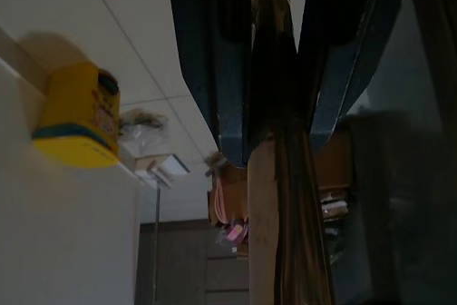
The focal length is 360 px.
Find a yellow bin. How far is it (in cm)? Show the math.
Location: (76, 132)
Edge pixels: (43, 114), (118, 115)
Size in the image = √((118 − 43)² + (115 − 114)²) = 75 px
Actual size ≈ 20.0 cm
Distance from the camera = focal length × actual size ÷ size in the image = 360 × 20.0 ÷ 75 = 96.0 cm
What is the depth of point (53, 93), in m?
0.983
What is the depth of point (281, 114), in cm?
7.6
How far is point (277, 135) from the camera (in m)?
0.075
